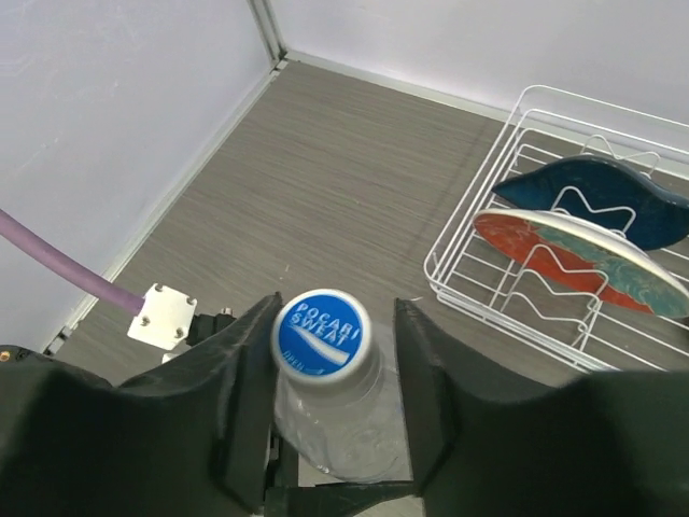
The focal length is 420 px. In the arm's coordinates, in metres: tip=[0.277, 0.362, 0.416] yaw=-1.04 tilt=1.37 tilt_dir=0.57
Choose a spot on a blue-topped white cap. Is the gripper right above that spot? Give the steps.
Blue-topped white cap: at (321, 329)
Going straight down, the gripper lands at: (338, 308)
Error right in the picture: about 0.000 m
Error up in the picture: about -0.015 m
Picture right, in the arm's axes = (cos(yaw), sin(yaw)) = (cos(-1.04), sin(-1.04)) = (0.506, -0.862)
Picture up, in the arm's axes = (-sin(yaw), cos(yaw)) = (0.862, 0.506)
Move = error right * picture right + error up * picture up = 0.000 * (0.506, -0.862) + (-0.015) * (0.862, 0.506) = (-0.013, -0.008) m
Goal = tip + move = (0.277, 0.362) + (-0.013, -0.008) = (0.264, 0.354) m
Length of the move = sqrt((-0.013)^2 + (-0.008)^2) = 0.015 m
Lined up (within 0.02 m)? 0.015 < 0.02, so yes
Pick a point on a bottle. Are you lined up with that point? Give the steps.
Bottle: at (338, 401)
Going straight down, the gripper lands at: (338, 308)
Error right in the picture: about 0.003 m
Error up in the picture: about -0.033 m
Picture right, in the arm's axes = (cos(yaw), sin(yaw)) = (cos(-1.04), sin(-1.04)) = (0.506, -0.862)
Picture up, in the arm's axes = (-sin(yaw), cos(yaw)) = (0.862, 0.506)
Move = error right * picture right + error up * picture up = 0.003 * (0.506, -0.862) + (-0.033) * (0.862, 0.506) = (-0.027, -0.019) m
Goal = tip + move = (0.277, 0.362) + (-0.027, -0.019) = (0.250, 0.343) m
Length of the move = sqrt((-0.027)^2 + (-0.019)^2) = 0.033 m
Lined up (within 0.02 m)? 0.033 >= 0.02, so no
